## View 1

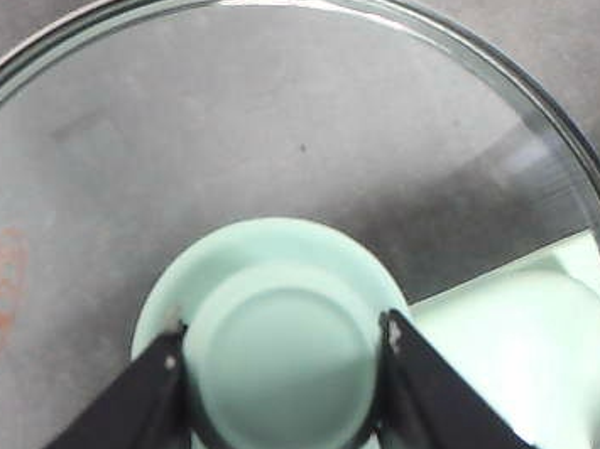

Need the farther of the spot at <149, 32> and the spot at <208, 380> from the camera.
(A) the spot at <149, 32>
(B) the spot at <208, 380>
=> (A) the spot at <149, 32>
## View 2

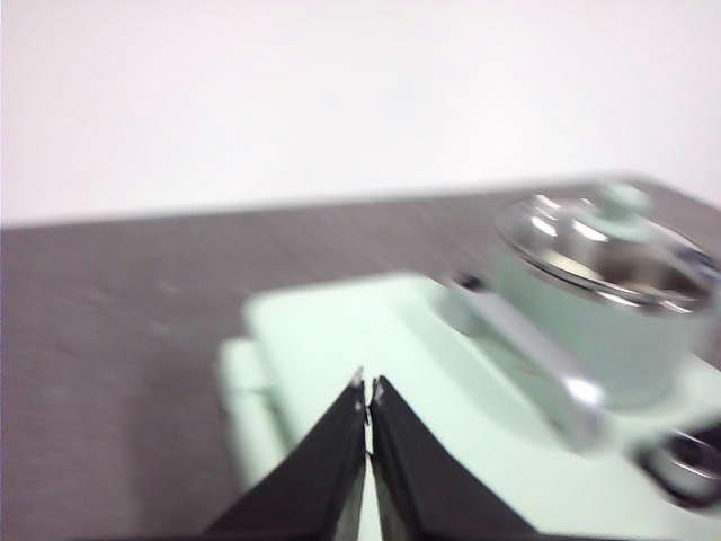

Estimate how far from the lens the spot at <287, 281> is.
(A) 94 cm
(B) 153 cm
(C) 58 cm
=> (C) 58 cm
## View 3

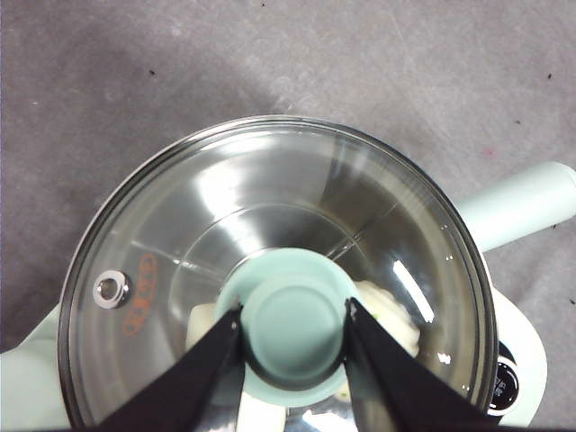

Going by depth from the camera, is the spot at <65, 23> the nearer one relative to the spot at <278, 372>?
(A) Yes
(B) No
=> (B) No
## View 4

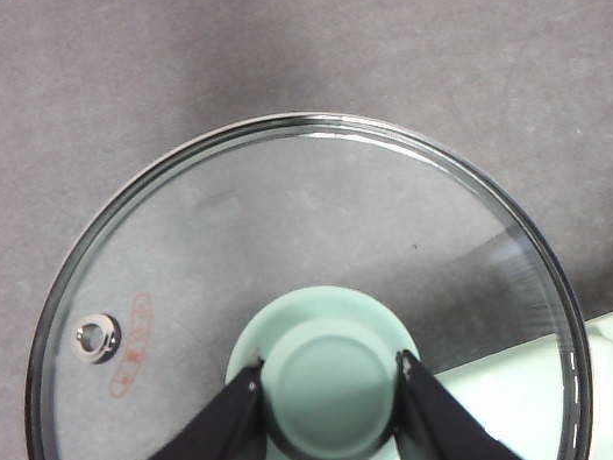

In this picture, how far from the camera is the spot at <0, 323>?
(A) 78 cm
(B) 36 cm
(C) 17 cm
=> (B) 36 cm
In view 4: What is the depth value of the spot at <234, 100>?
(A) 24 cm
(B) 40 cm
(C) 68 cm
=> (B) 40 cm
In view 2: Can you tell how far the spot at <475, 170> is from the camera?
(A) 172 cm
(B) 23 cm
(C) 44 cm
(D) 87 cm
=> (D) 87 cm
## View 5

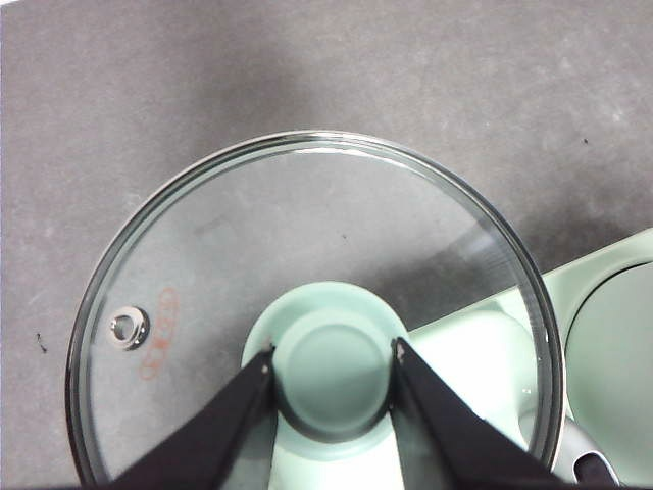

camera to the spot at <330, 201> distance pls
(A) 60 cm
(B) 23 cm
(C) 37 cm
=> (C) 37 cm
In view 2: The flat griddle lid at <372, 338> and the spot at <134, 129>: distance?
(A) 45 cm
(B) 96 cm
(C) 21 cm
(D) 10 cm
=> (A) 45 cm
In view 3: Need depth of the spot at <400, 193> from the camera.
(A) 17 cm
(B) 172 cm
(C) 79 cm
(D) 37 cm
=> (A) 17 cm
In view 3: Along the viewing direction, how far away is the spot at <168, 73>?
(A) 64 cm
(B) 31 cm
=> (B) 31 cm
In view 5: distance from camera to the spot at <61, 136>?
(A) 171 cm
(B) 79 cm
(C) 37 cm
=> (C) 37 cm
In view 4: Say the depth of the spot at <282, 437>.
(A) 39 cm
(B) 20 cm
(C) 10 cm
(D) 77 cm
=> (C) 10 cm
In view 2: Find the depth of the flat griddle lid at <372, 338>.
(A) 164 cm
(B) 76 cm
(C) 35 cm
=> (C) 35 cm
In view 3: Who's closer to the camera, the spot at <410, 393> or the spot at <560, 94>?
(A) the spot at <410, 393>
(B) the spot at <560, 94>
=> (A) the spot at <410, 393>
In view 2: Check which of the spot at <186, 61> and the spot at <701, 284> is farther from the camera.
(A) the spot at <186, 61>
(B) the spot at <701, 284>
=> (A) the spot at <186, 61>
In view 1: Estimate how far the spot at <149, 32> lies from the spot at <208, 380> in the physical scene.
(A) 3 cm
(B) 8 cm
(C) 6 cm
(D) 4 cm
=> (B) 8 cm
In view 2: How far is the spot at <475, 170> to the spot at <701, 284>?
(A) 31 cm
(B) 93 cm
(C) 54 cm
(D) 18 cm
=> (C) 54 cm
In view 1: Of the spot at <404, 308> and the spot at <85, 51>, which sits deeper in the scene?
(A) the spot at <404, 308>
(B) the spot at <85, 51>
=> (B) the spot at <85, 51>
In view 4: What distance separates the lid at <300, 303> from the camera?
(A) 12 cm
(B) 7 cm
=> (A) 12 cm
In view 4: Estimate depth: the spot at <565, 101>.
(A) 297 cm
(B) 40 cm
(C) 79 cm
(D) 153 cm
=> (B) 40 cm
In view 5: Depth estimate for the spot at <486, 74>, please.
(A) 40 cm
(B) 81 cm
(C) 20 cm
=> (A) 40 cm
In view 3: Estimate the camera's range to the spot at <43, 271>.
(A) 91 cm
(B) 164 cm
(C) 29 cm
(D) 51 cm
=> (C) 29 cm
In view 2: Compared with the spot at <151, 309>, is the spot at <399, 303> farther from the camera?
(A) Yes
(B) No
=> (B) No
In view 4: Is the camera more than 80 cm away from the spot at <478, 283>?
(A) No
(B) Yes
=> (A) No
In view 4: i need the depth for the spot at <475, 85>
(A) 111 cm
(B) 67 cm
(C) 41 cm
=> (C) 41 cm
